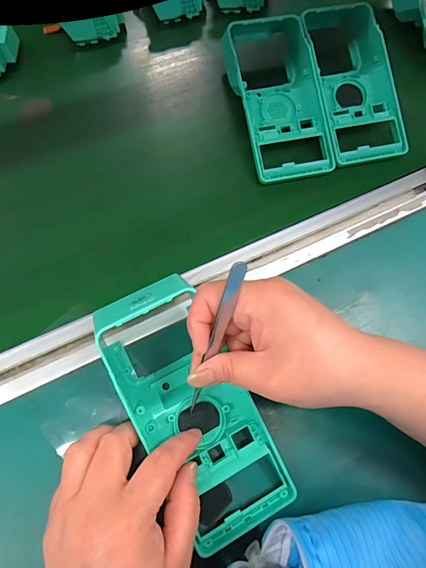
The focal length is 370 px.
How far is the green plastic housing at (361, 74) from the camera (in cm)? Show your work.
Edges: (337, 6), (375, 161)
True span ≈ 17.1 cm
Span in pixels = sqrt((375 - 337)^2 + (161 - 6)^2) = 160 px
Distance from the camera = focal length * true span / span in pixels = 370 * 17.1 / 160 = 39.5 cm
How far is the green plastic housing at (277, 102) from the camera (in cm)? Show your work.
Edges: (257, 18), (297, 178)
True span ≈ 17.5 cm
Span in pixels = sqrt((297 - 257)^2 + (178 - 18)^2) = 165 px
Distance from the camera = focal length * true span / span in pixels = 370 * 17.5 / 165 = 39.2 cm
